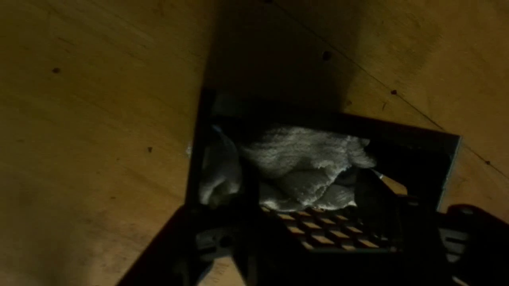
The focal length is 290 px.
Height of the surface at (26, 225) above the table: 0.0 cm
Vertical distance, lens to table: 25.9 cm
